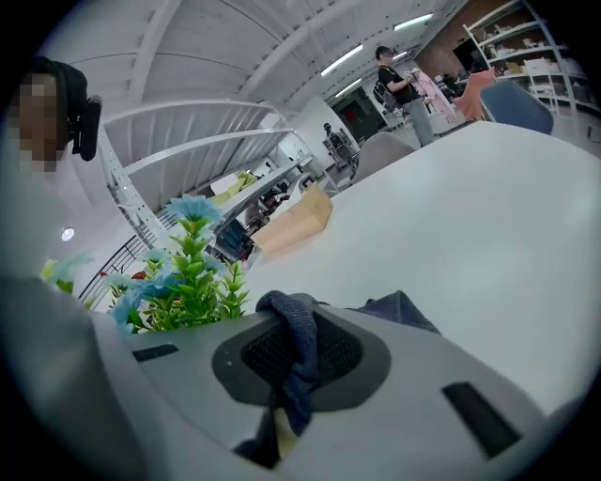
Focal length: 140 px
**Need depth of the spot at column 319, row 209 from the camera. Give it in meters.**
0.314 meters

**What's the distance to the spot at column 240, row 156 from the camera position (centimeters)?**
129.8 centimeters

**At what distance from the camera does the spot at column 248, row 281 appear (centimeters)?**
39.3 centimeters

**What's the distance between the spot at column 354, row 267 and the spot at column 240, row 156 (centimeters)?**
160.3 centimeters

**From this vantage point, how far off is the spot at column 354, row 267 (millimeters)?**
174 millimeters

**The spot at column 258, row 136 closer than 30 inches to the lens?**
No

